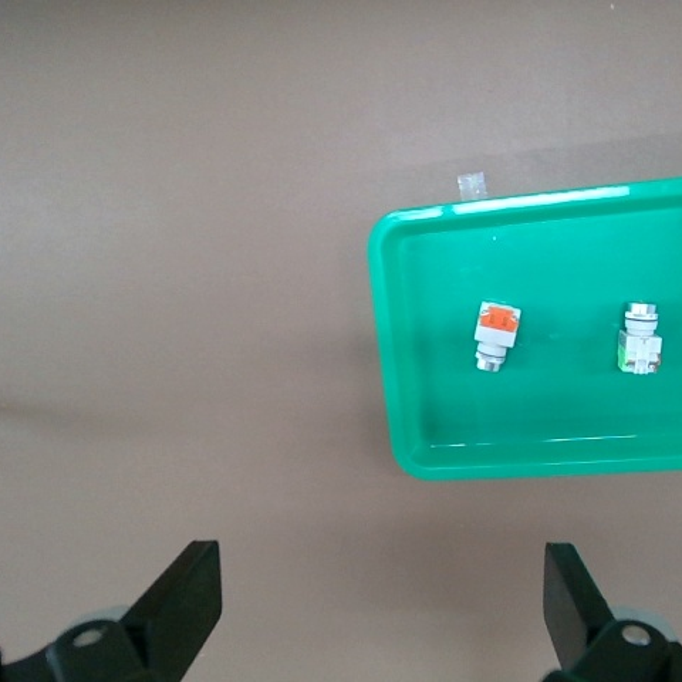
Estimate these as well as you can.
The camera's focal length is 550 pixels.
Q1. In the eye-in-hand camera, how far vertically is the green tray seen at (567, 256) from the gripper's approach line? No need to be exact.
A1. 116 mm up

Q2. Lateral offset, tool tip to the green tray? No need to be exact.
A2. 148 mm right

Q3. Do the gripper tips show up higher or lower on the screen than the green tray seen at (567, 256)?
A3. lower

